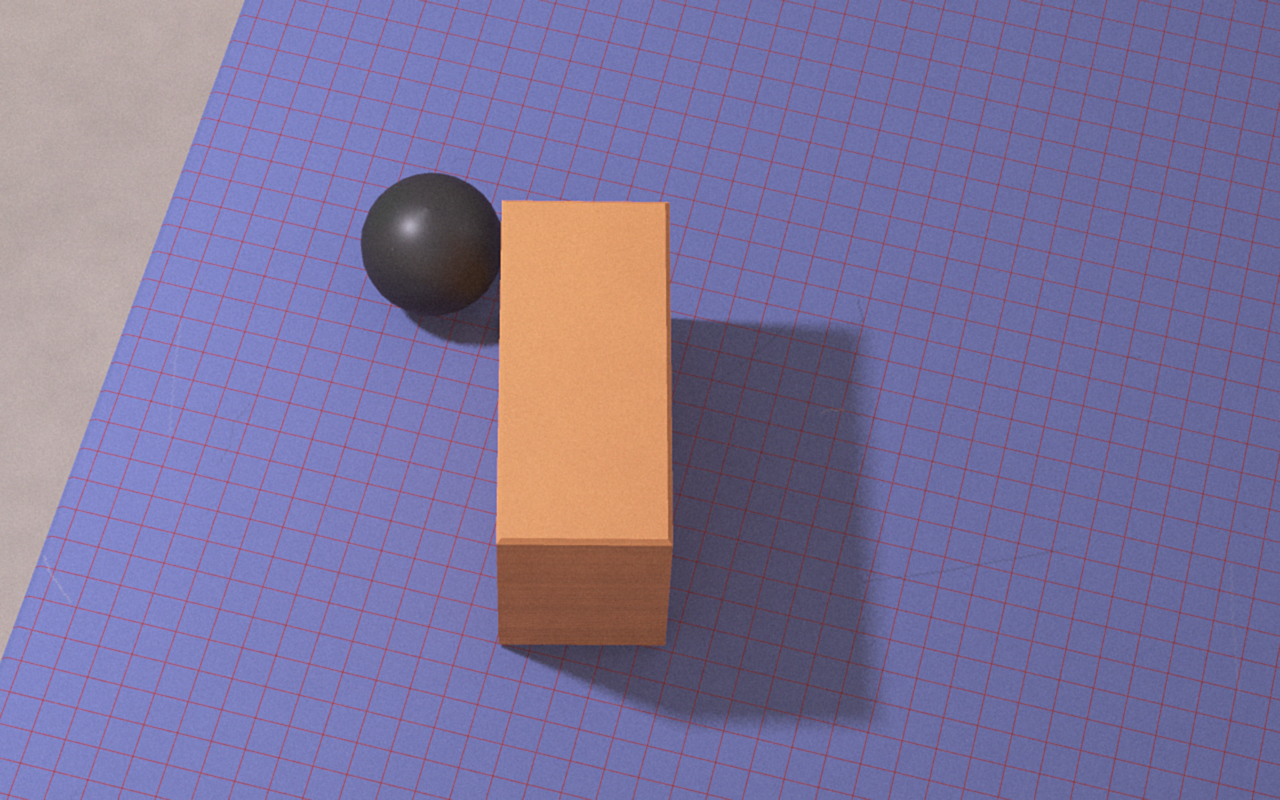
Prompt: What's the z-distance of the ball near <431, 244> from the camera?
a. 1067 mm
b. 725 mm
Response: a. 1067 mm

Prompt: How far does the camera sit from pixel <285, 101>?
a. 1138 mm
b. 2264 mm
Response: a. 1138 mm

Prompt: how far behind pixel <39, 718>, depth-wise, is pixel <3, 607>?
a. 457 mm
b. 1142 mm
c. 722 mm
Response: c. 722 mm

